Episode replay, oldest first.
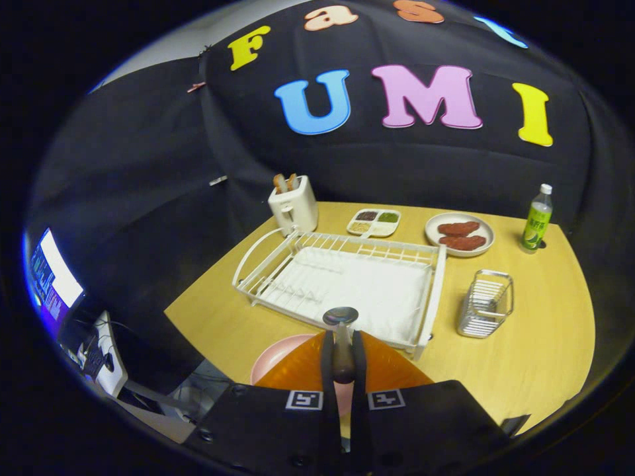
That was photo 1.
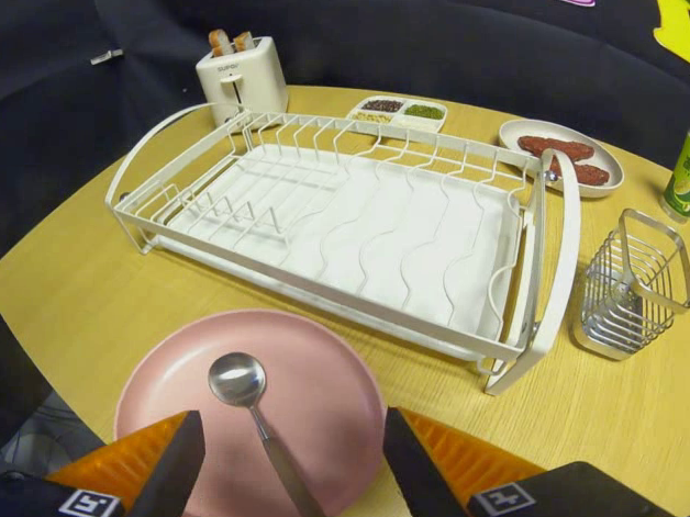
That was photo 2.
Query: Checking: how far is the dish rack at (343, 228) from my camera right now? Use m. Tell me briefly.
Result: 0.356 metres.
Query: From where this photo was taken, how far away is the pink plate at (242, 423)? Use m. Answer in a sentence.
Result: I'd say 0.215 metres.
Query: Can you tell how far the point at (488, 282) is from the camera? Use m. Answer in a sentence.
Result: I'd estimate 0.294 metres.
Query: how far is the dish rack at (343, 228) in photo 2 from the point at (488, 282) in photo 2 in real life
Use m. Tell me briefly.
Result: Somewhere around 0.151 metres.
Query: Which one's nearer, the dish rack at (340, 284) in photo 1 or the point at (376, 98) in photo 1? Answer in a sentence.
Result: The closer one is the dish rack at (340, 284) in photo 1.
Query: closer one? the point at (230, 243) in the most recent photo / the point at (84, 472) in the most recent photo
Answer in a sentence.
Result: The point at (84, 472) in the most recent photo is nearer the lens.
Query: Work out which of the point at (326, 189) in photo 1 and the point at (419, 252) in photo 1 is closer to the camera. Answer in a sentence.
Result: The point at (419, 252) in photo 1 is nearer the lens.
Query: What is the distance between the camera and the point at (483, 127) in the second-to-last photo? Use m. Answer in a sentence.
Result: The camera is 0.460 metres from the point at (483, 127) in the second-to-last photo.
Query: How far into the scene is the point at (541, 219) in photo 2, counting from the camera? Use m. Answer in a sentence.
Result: It's 0.243 metres away.
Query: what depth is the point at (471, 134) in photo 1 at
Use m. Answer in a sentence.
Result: It's about 0.501 metres away.
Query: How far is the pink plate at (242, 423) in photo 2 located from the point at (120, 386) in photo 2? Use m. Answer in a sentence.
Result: My estimate is 0.122 metres.
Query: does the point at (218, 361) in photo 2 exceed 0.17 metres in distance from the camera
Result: yes
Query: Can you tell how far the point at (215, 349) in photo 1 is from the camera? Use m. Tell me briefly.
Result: Roughly 0.374 metres from the viewpoint.
